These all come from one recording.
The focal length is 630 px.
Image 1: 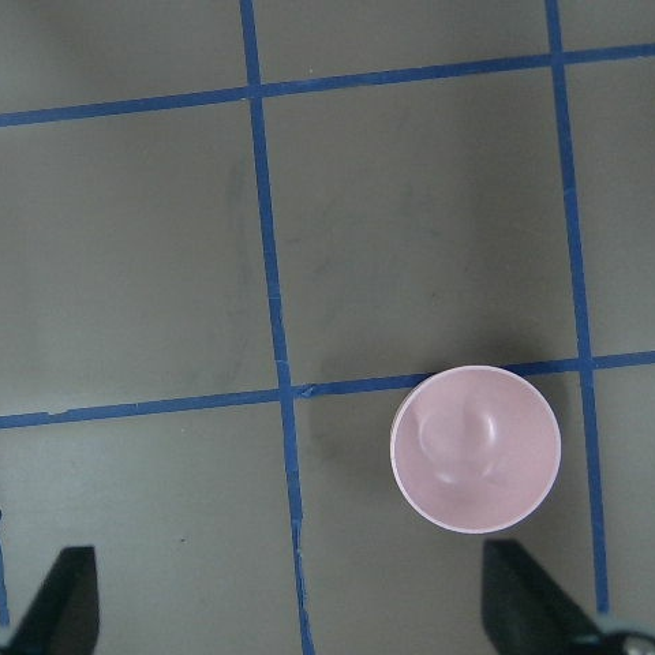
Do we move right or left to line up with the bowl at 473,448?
right

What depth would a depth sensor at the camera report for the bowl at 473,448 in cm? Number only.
49.4

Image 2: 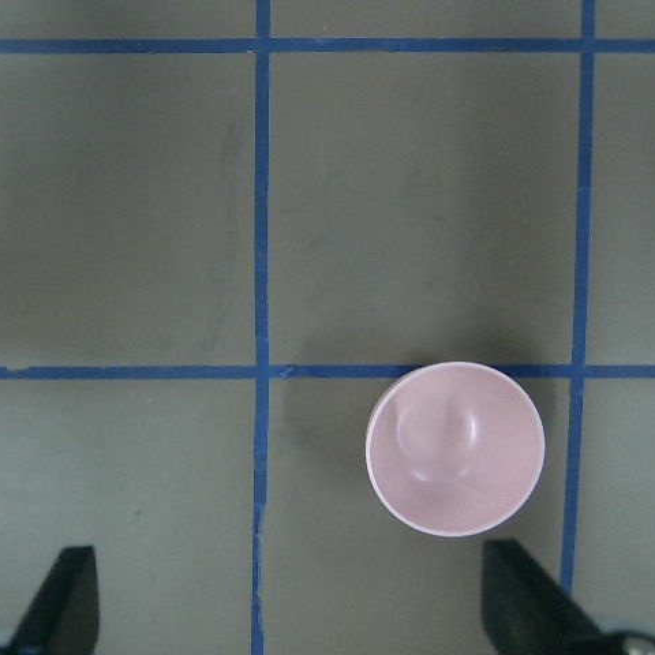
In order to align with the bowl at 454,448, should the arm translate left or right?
right

